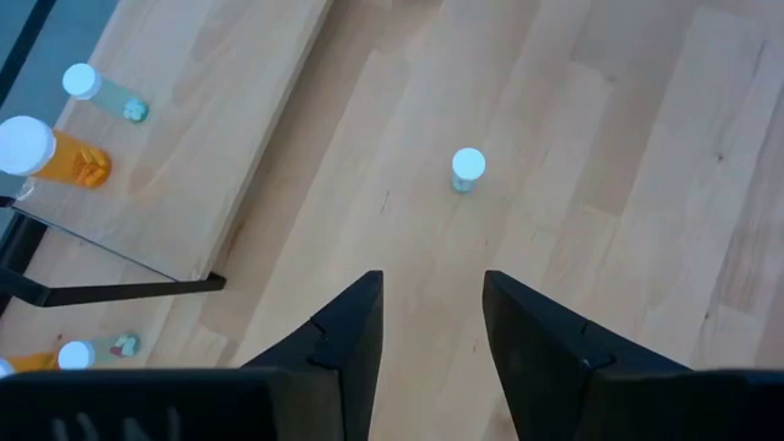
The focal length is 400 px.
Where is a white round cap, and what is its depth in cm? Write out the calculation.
Position in the image: (77, 353)
Edges: (59, 355), (94, 355)
Span in the image = 94 − 59 = 35 px
True span ≈ 2.8 cm
Distance from the camera = focal length × true span ÷ span in the image = 400 × 2.8 ÷ 35 = 32.0 cm
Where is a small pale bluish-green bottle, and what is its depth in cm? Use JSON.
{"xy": [86, 85], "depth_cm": 30.5}
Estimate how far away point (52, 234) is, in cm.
40.8
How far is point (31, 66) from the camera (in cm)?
43.8
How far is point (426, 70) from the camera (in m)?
0.398
